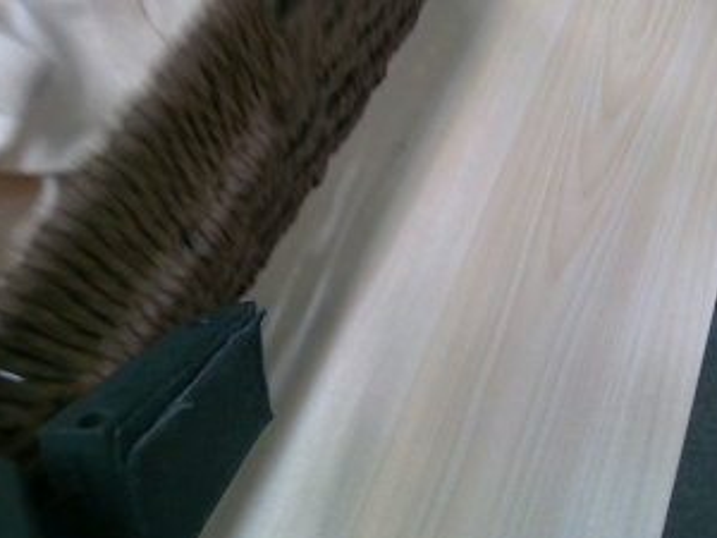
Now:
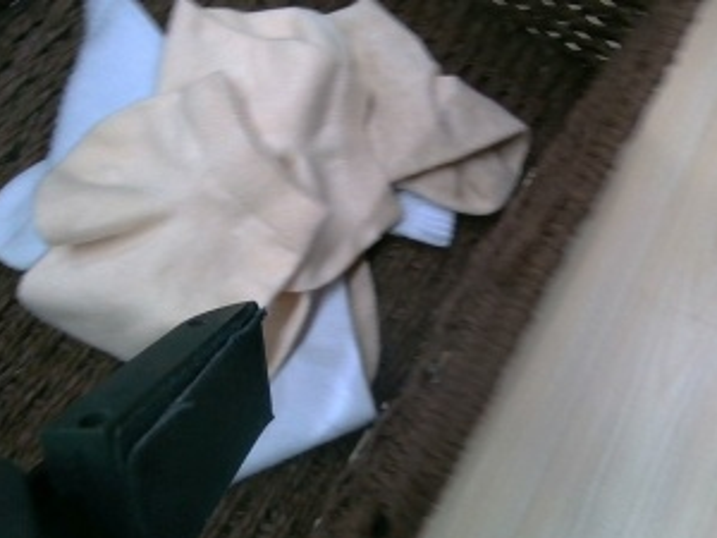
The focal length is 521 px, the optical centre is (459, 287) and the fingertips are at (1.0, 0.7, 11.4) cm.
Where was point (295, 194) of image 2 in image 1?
out of view
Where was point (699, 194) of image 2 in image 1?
[580, 57]
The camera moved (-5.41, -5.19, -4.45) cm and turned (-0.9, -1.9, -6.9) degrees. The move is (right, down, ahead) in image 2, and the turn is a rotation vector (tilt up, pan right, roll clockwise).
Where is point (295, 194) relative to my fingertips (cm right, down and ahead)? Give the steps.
Same point in image 1: out of view, so can't triangulate
Depth by eye ≈ 19.1 cm
Right of the camera = (x - centre x) × depth / focal length = (295 - 459) × 19.1 / 521 = -6.0 cm
Down from the camera = (y - centre y) × depth / focal length = (194 - 287) × 19.1 / 521 = -3.4 cm
Offset = (right, down, depth) - fingertips = (-6.0, -3.4, 19.1) - (1.0, 0.7, 11.4) = (-7.0, -4.1, 7.7) cm
If I closed now, would that point be between the fingertips? no
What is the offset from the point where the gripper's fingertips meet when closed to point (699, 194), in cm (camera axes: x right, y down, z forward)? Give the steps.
Same point in image 1: (580, 57)
Lens distortion: small
Without the rotation = (580, 57) rotated by (0.9, 1.9, 6.9) degrees = (627, 63)
Shift in y = 63 - 194 = -131 px
Pixels from centre = 63 - 287 = -224 px
Depth = (focal length × move down - pixels from centre × move ahead) / shift = (521 × (-5.19) - (-224) × (-4.45)) / (-131) = (-2703.99 - 996.8) / (-131) = -3700.79 / (-131) = 28.3 cm
Right of the camera = (x - centre x) × depth / focal length = (699 - 459) × 28.3 / 521 = 13.0 cm
Down from the camera = (y - centre y) × depth / focal length = (194 - 287) × 28.3 / 521 = -5.1 cm
Offset = (right, down, depth) - fingertips = (13.0, -5.1, 28.3) - (1.0, 0.7, 11.4) = (12.0, -5.8, 16.9) cm
If I closed now, would that point be between the fingertips? no
